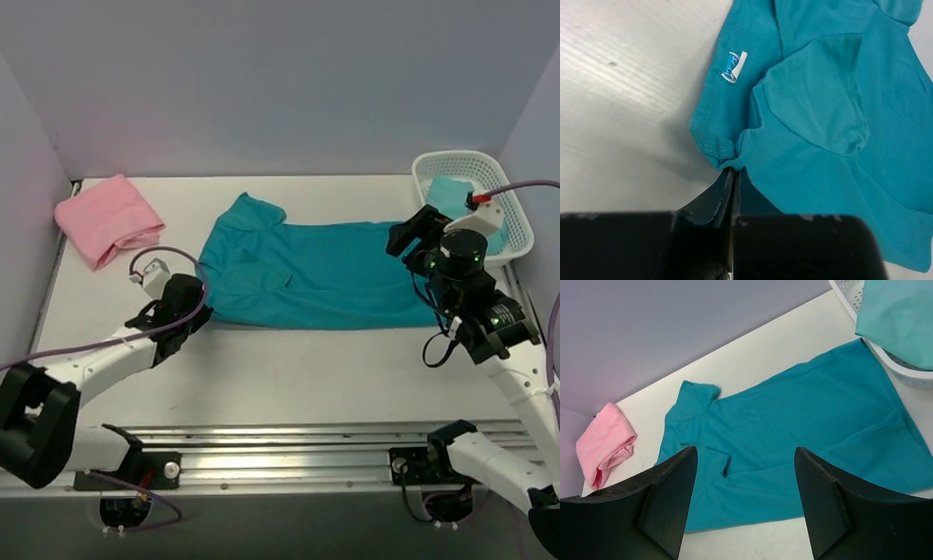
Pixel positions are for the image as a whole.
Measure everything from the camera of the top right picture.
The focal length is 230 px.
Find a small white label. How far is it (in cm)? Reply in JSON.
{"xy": [734, 67], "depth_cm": 19.6}
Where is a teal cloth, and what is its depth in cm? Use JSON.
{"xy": [823, 117], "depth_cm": 25.8}
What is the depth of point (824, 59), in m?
0.248
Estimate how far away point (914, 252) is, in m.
0.407
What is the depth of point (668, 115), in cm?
17.8
